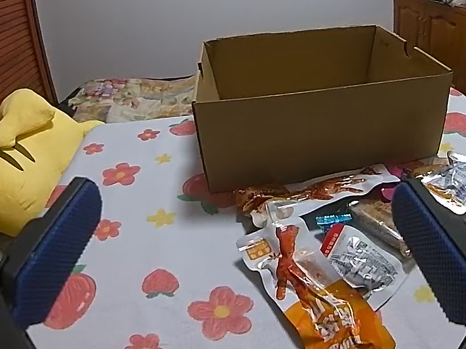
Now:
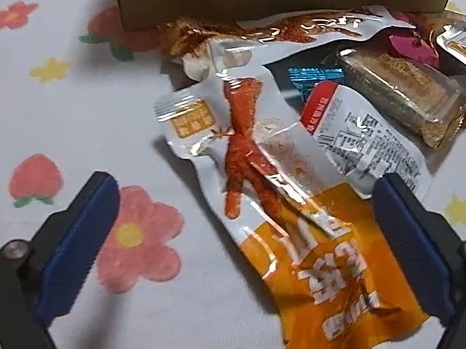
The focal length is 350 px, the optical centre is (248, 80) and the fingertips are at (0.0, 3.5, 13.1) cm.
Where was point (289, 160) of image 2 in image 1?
[312, 269]
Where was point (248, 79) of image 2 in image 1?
[290, 225]
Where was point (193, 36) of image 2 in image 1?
[257, 199]
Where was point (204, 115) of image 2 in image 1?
[265, 247]
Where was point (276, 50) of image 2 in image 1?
[308, 206]
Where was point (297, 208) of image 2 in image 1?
[315, 293]
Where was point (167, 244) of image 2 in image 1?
[244, 315]
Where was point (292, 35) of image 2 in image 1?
[319, 195]
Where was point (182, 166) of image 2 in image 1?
[252, 275]
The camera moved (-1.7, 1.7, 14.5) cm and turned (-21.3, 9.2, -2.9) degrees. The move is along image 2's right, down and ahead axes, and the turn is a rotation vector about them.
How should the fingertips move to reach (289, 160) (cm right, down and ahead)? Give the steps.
Same point in image 1: (312, 269)
Lens distortion: too large to triangulate
Depth ≈ 16.4 cm
Right of the camera = (x - centre x) · depth / focal length = (289 - 248) · 16.4 / 350 = 1.9 cm
Down from the camera = (y - centre y) · depth / focal length = (160 - 80) · 16.4 / 350 = 3.7 cm
Offset = (right, down, depth) - fingertips = (1.9, 3.7, 16.4) - (0.0, 3.5, 13.1) = (1.9, 0.2, 3.3) cm
Between the fingers? no
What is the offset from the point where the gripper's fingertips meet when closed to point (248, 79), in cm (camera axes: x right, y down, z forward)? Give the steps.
Same point in image 1: (290, 225)
Lens distortion: too large to triangulate
Depth ≈ 19.8 cm
Right of the camera = (x - centre x) · depth / focal length = (248 - 248) · 19.8 / 350 = 0.0 cm
Down from the camera = (y - centre y) · depth / focal length = (79 - 80) · 19.8 / 350 = -0.1 cm
Offset = (right, down, depth) - fingertips = (0.0, -0.1, 19.8) - (0.0, 3.5, 13.1) = (0.0, -3.6, 6.7) cm
Between the fingers? no
